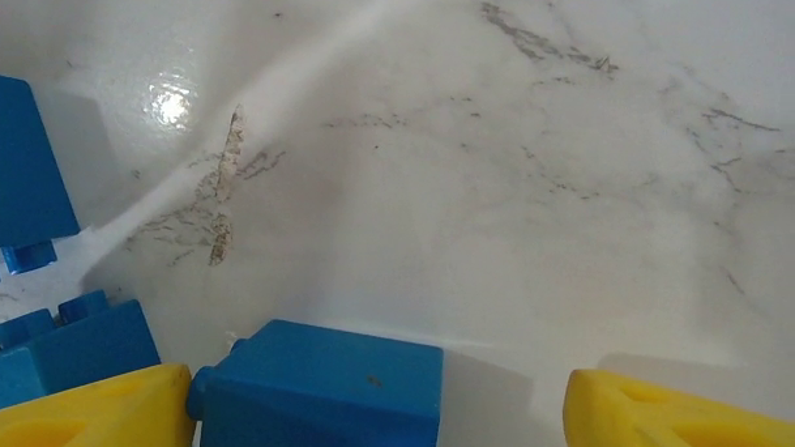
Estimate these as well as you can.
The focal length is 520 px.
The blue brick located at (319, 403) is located 0.6 in from the end effector's fingertips.
